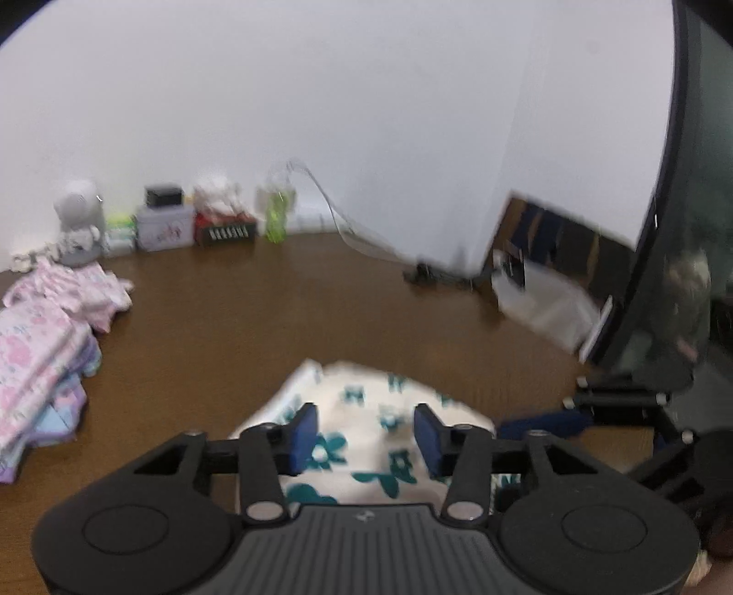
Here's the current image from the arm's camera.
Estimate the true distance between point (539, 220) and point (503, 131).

about 18.8 inches

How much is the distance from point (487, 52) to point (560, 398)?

about 41.9 inches

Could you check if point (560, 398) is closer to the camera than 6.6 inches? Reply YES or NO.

NO

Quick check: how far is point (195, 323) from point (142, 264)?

about 7.7 inches

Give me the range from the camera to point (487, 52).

about 29.6 inches

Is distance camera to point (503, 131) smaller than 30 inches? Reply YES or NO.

NO

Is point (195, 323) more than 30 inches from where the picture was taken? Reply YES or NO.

NO

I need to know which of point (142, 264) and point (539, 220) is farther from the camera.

point (539, 220)

